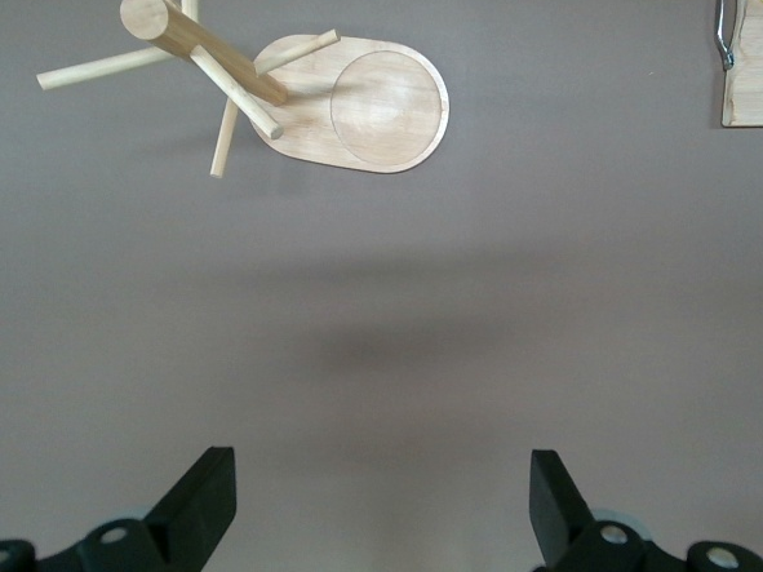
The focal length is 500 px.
Can you see the rack? Write 1 for yes and 0 for no. 1
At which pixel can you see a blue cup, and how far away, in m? I can't find the blue cup in this picture.
